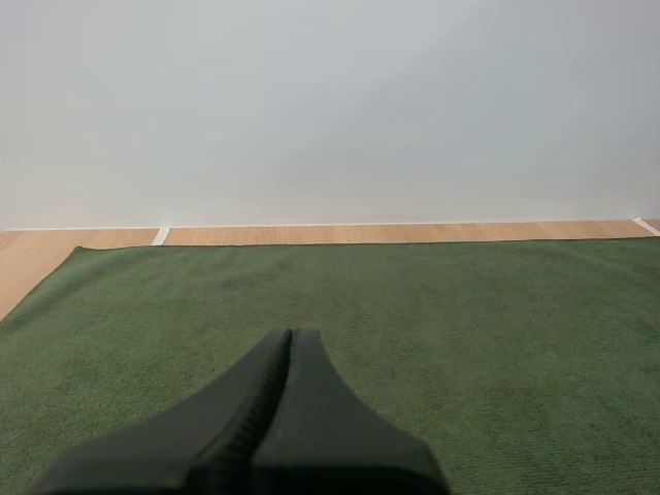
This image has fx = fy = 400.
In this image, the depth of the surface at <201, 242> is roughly 0.451 m.
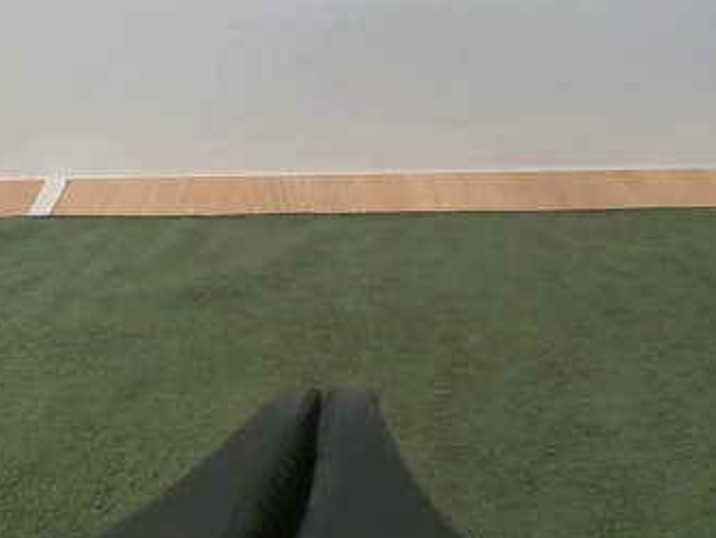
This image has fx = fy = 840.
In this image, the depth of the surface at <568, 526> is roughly 0.277 m.
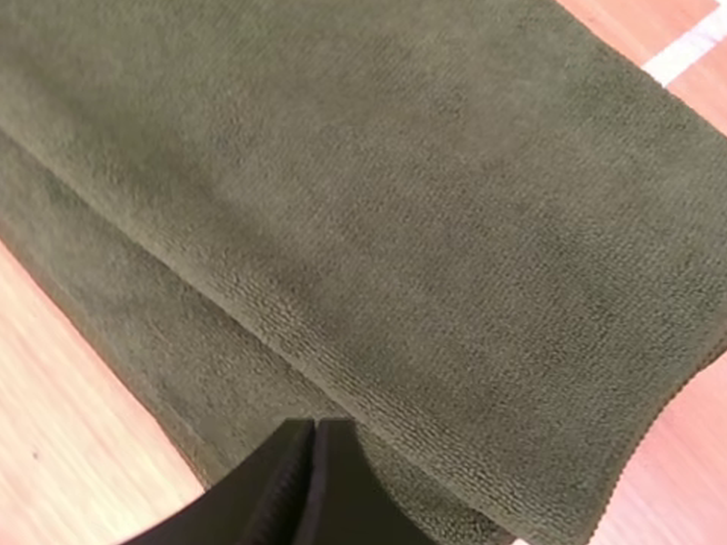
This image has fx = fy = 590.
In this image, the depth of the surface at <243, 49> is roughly 0.218 m.
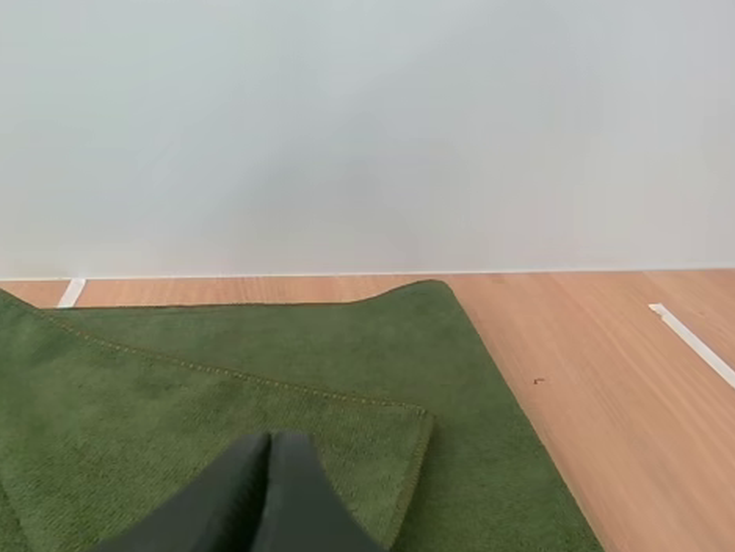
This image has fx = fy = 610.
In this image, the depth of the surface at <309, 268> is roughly 0.495 m.
